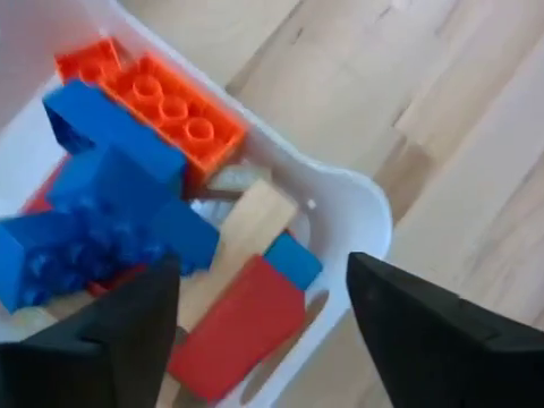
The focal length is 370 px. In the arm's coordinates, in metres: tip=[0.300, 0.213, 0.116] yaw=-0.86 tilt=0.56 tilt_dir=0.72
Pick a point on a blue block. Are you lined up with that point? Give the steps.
Blue block: pixel (291, 260)
Going straight down, the gripper lands at: (254, 275)
Gap right in the picture ~ 0.017 m
Gap up in the picture ~ 0.006 m
Picture right, in the arm's axes = (cos(yaw), sin(yaw)) = (cos(-0.86), sin(-0.86)) = (0.652, -0.758)
Picture up, in the arm's axes = (-sin(yaw), cos(yaw)) = (0.758, 0.652)
Move = gap right * picture right + gap up * picture up = 0.017 * (0.652, -0.758) + 0.006 * (0.758, 0.652) = (0.016, -0.009) m
Target = tip + move = (0.300, 0.213) + (0.016, -0.009) = (0.316, 0.204) m
Length of the move = sqrt(0.016**2 + (-0.009)**2) = 0.018 m
Lined up (within 0.02 m)? 0.018 < 0.02, so yes
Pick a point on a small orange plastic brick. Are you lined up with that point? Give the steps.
Small orange plastic brick: pixel (196, 126)
Going straight down, the gripper lands at: (254, 275)
Gap right in the picture ~ -0.025 m
Gap up in the picture ~ 0.069 m
Picture right, in the arm's axes = (cos(yaw), sin(yaw)) = (cos(-0.86), sin(-0.86)) = (0.652, -0.758)
Picture up, in the arm's axes = (-sin(yaw), cos(yaw)) = (0.758, 0.652)
Move = gap right * picture right + gap up * picture up = -0.025 * (0.652, -0.758) + 0.069 * (0.758, 0.652) = (0.036, 0.064) m
Target = tip + move = (0.300, 0.213) + (0.036, 0.064) = (0.336, 0.277) m
Length of the move = sqrt(0.036**2 + 0.064**2) = 0.073 m
Lined up (within 0.02 m)? 0.073 >= 0.02, so no
